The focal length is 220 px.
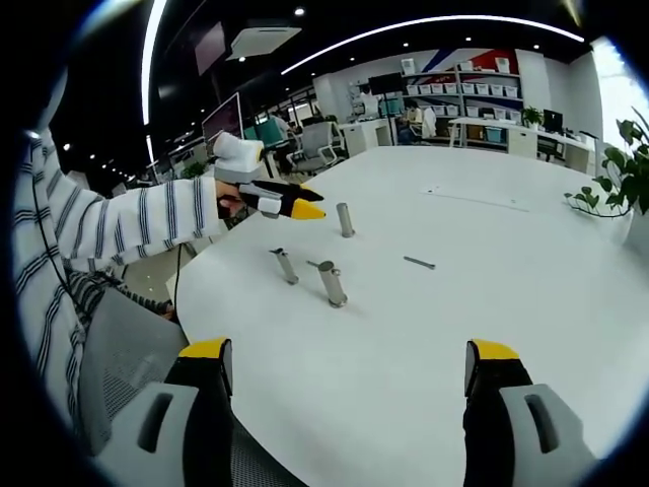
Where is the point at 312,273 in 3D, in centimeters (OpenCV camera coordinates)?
(-4.1, 4.1, 34.6)

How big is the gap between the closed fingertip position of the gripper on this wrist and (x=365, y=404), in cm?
9.9

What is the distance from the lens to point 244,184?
11.11 inches

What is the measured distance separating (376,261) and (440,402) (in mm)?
227

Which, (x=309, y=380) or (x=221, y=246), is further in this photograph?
(x=221, y=246)

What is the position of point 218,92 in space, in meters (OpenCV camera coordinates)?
(-0.486, -0.630, 0.597)

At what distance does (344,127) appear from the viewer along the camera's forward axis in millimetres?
3154

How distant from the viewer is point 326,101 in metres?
4.98

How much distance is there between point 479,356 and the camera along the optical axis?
2.95 inches

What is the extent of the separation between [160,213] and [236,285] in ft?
0.63

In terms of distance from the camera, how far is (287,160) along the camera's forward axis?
297.3 cm

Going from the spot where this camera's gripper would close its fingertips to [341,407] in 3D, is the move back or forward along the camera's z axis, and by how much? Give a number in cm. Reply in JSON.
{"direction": "forward", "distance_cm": 4.2}

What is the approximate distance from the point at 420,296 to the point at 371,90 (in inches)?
152.87

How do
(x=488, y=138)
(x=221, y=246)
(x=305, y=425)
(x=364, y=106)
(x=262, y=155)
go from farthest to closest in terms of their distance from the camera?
(x=364, y=106)
(x=488, y=138)
(x=221, y=246)
(x=262, y=155)
(x=305, y=425)

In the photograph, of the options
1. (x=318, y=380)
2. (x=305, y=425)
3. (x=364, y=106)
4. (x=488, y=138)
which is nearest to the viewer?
(x=305, y=425)

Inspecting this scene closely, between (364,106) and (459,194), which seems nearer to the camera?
(459,194)

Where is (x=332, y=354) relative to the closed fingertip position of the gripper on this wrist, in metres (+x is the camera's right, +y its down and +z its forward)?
(-0.011, 0.057, 0.096)

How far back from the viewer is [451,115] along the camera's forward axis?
3.67 metres

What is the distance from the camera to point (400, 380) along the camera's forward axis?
17.7cm

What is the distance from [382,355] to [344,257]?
7.41 inches

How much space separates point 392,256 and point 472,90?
509.1 cm

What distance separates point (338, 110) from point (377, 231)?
5.92 m

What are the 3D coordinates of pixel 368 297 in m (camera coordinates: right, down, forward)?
(0.040, 0.065, 0.277)

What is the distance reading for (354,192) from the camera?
589mm

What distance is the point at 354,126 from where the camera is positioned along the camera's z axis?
305.9cm

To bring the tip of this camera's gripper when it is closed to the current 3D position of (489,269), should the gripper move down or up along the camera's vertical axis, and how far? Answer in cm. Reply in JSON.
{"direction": "up", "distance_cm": 3.1}

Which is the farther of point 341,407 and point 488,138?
point 488,138
